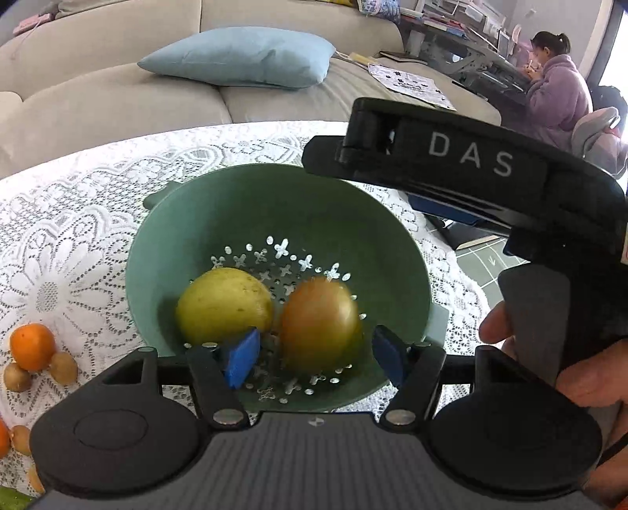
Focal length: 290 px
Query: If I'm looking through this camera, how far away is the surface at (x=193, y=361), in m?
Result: 0.086
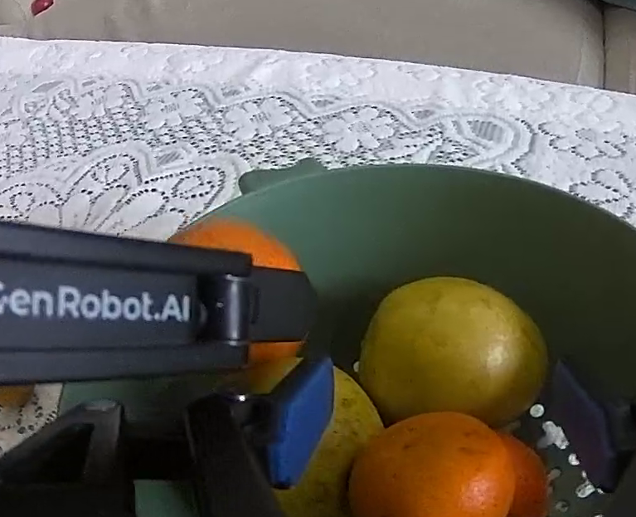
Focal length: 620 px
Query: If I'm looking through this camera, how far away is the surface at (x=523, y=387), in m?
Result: 0.197
